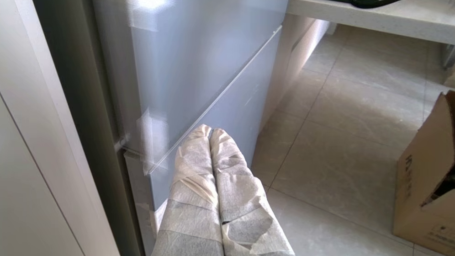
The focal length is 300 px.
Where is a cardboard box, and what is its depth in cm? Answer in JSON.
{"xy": [436, 182], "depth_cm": 103.3}
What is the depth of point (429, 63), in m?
2.325
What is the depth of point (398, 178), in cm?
143.4
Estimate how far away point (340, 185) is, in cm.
144.7
